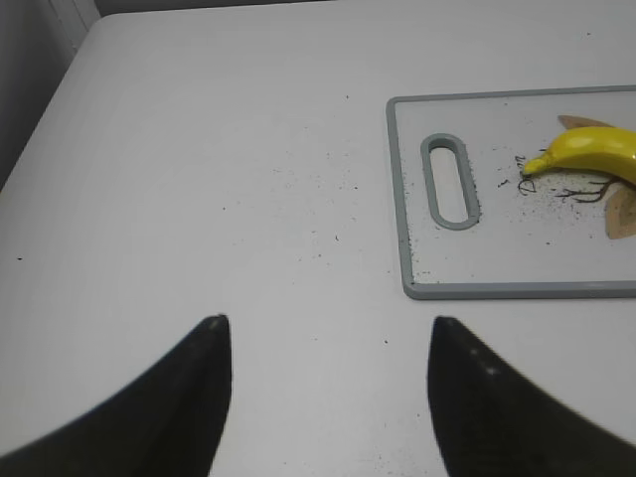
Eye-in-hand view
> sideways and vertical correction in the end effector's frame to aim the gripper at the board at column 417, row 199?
right by 7.9 cm; down by 5.3 cm
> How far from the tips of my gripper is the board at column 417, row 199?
31.2 cm
